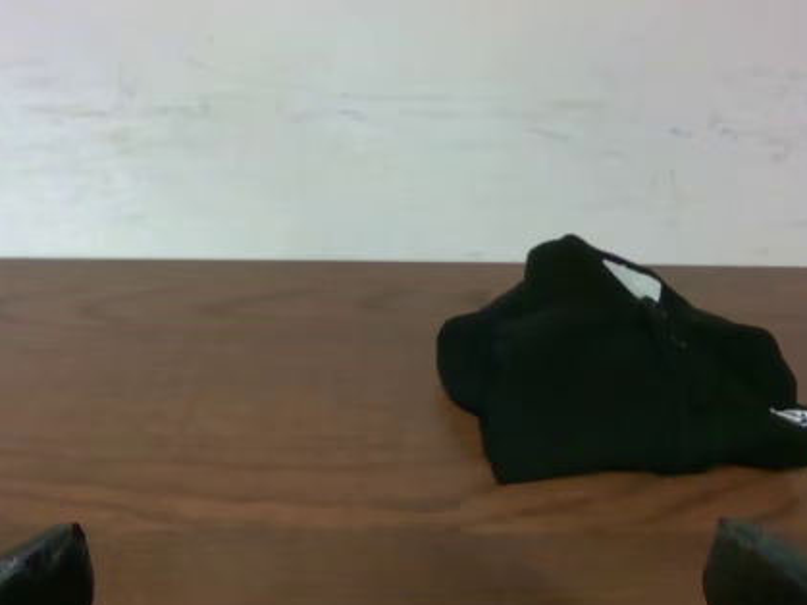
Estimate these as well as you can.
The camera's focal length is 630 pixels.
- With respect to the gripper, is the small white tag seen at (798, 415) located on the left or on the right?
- Right
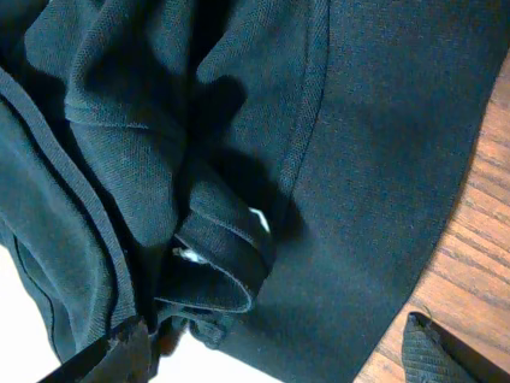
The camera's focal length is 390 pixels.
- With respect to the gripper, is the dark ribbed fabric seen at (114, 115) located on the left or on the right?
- Left
